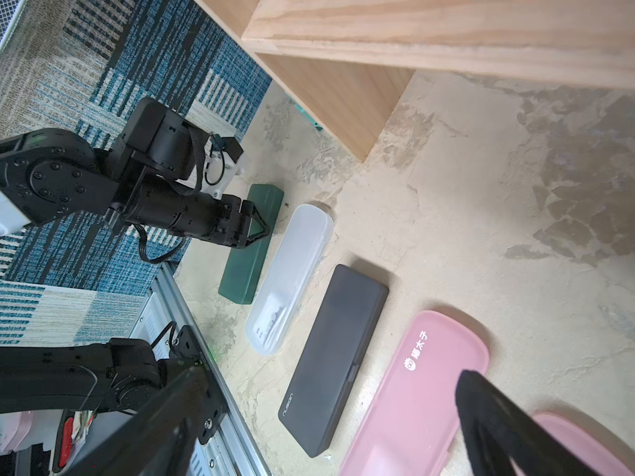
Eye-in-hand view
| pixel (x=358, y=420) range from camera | 30.2 centimeters. |
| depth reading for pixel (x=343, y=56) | 15.5 centimeters. |
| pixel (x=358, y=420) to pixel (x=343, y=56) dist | 32.7 centimeters. |
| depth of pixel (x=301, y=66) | 27.0 centimeters. |
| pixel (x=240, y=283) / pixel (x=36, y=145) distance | 28.5 centimeters. |
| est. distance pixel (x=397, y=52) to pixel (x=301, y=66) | 17.6 centimeters. |
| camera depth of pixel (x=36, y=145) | 24.3 centimeters. |
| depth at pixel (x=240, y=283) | 45.9 centimeters. |
